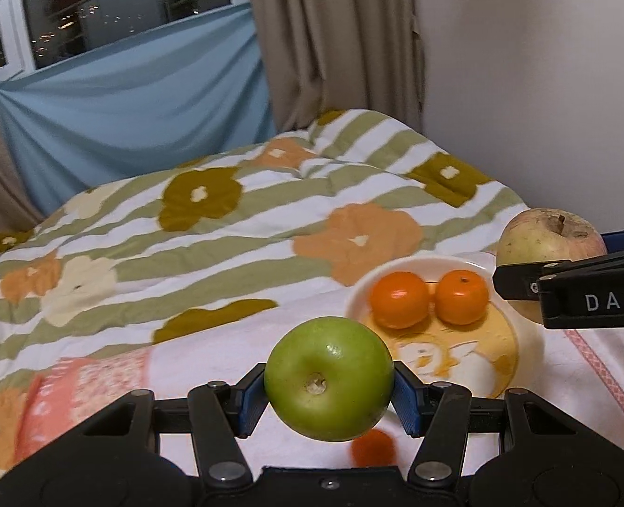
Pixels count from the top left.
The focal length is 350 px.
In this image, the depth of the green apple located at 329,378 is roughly 4.5 inches.
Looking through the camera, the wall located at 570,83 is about 26.2 inches away.
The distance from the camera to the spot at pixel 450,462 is 2.3 inches.
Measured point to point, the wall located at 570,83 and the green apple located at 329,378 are 40.1 inches apart.
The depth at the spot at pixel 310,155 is 45.1 inches.
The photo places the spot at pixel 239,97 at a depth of 53.0 inches.
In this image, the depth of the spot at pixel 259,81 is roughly 52.6 inches.
